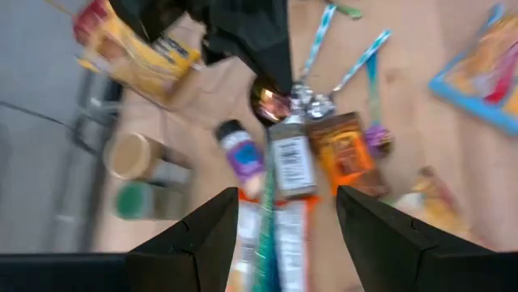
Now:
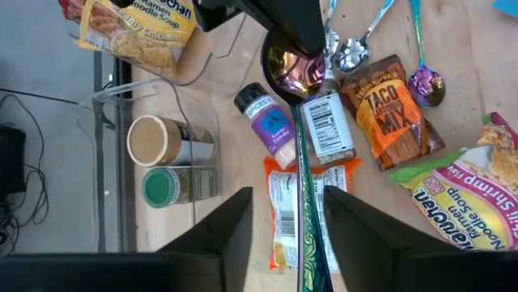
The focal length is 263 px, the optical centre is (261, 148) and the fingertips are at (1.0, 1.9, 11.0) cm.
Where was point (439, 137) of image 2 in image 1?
[387, 184]
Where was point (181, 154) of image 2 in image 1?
[159, 173]
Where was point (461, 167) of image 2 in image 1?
[401, 209]
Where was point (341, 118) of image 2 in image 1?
[307, 158]
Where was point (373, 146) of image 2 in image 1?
[332, 185]
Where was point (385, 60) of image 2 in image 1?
[347, 115]
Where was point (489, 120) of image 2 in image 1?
[423, 172]
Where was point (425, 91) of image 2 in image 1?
[377, 143]
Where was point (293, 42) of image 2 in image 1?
[272, 84]
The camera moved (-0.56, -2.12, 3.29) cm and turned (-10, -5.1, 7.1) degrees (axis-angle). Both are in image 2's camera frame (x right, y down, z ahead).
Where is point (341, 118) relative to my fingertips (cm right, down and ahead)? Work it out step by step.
Same point in image 1: (307, 158)
Lens distortion: small
With the camera's turn undone = (307, 158) rotated by (10, 5.1, -7.1) degrees = (330, 104)
Shift in y = 104 − 118 = -14 px
Pixels from centre = 104 − 148 = -44 px
Depth = (focal length × move down − pixels from centre × move ahead) ÷ shift = (263 × (-2.12) − (-44) × 3.29) ÷ (-14) = (-557.56 − (-144.76)) ÷ (-14) = -412.8 ÷ (-14) = 29.5 cm
Right of the camera ≈ 9.1 cm
Down from the camera ≈ -3.5 cm
Offset = (right, down, depth) − fingertips = (9.1, -3.5, 29.5) − (1.0, 1.9, 11.0) = (8.1, -5.4, 18.5) cm
Between the fingers? no
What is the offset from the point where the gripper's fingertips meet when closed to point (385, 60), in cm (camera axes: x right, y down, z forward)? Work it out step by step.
Same point in image 1: (347, 115)
Lens distortion: small, but the parallax is too slight for a reliable depth
Depth ≈ 30.6 cm
Right of the camera ≈ 14.7 cm
Down from the camera ≈ -10.4 cm
Offset = (right, down, depth) − fingertips = (14.7, -10.4, 30.6) − (1.0, 1.9, 11.0) = (13.7, -12.3, 19.6) cm
Between the fingers? no
